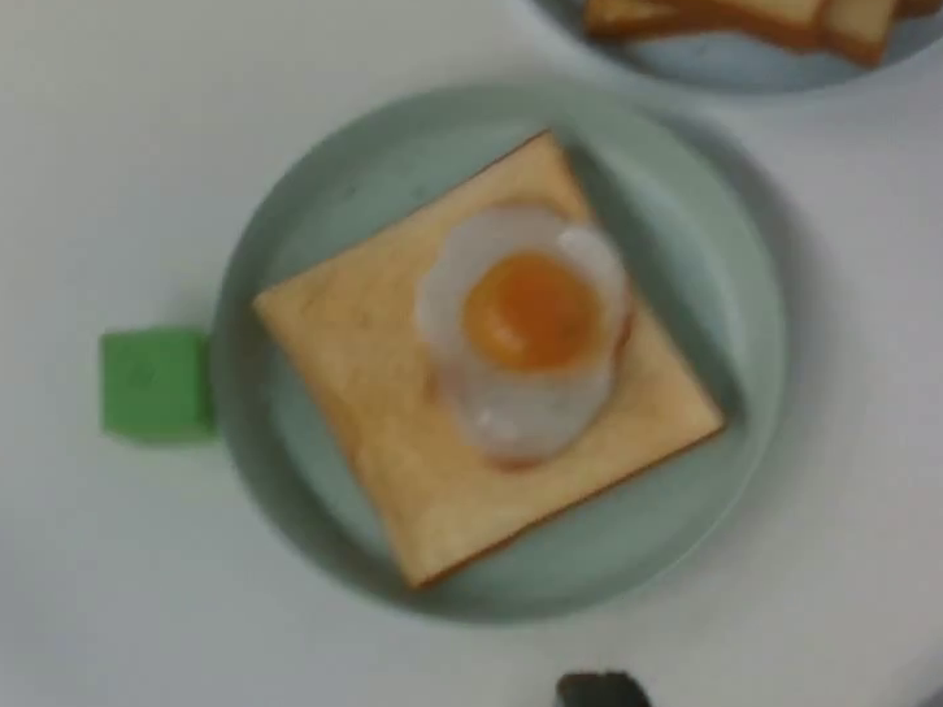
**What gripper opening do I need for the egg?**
67 mm.

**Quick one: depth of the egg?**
373 mm.

